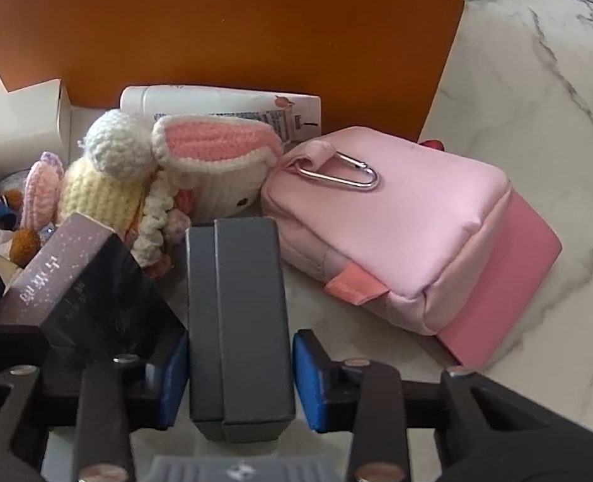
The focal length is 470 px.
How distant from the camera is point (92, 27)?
235 mm

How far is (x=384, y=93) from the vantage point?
0.246 metres

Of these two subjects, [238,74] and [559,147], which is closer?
[238,74]

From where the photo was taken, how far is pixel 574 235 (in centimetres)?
27.1

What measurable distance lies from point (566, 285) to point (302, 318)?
16.4 cm

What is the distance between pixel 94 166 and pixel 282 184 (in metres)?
0.093

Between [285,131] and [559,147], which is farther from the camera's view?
[559,147]

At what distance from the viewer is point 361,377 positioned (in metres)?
0.102

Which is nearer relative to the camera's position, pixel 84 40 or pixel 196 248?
pixel 196 248

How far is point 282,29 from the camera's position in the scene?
22.1 centimetres

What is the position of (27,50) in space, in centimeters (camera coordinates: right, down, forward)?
(-17.4, -12.6, 25.6)

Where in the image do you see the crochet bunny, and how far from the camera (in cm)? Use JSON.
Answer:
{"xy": [150, 176], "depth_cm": 19.3}

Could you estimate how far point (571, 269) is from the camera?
0.851ft

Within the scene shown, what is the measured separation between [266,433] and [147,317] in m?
0.063

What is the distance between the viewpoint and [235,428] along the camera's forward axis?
0.131 m

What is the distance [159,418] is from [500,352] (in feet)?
0.645

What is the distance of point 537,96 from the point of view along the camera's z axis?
33.4cm

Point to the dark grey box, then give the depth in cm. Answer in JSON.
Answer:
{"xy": [235, 308], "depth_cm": 14.5}

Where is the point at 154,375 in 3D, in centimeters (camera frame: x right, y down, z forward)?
(-3.2, 3.1, 10.1)
